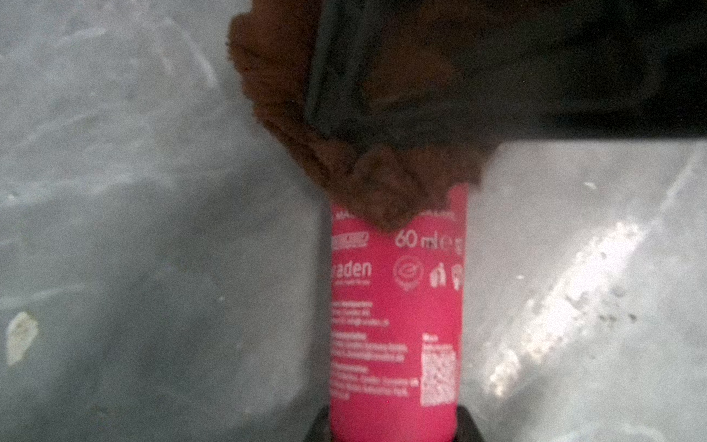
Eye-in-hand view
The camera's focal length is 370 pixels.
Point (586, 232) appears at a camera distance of 97 millimetres.
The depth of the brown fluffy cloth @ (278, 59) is 92 millimetres.
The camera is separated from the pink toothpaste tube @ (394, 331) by 83 millimetres.
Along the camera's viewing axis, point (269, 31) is 90 millimetres out.
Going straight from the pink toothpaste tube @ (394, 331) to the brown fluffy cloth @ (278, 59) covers 67 millimetres.
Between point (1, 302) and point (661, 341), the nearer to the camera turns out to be point (661, 341).
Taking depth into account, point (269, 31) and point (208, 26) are 42 millimetres apart.
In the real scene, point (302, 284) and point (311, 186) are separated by 27 millimetres, point to point.
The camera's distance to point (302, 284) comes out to 107 millimetres.
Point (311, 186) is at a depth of 110 millimetres.
